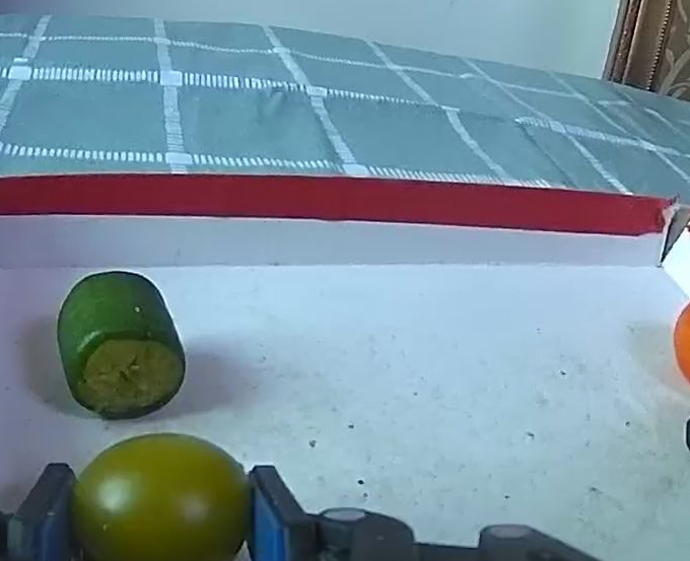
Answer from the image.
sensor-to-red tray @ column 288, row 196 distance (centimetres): 28
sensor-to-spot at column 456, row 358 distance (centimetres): 26
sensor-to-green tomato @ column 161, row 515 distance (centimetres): 13
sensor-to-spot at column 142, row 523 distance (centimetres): 12
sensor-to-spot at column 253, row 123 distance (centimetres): 41
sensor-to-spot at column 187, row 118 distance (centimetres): 40
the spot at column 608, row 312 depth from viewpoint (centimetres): 31
